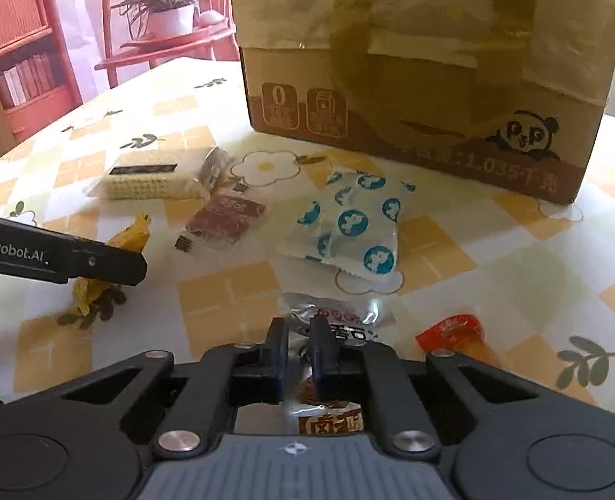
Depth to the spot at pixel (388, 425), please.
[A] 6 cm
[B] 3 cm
A
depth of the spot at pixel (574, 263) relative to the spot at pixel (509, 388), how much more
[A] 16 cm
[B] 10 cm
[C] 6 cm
A
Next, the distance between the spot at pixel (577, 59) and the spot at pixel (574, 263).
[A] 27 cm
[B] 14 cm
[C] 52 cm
B
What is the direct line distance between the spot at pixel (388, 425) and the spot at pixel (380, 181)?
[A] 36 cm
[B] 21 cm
B
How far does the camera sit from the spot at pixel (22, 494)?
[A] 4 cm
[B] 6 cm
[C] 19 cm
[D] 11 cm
A
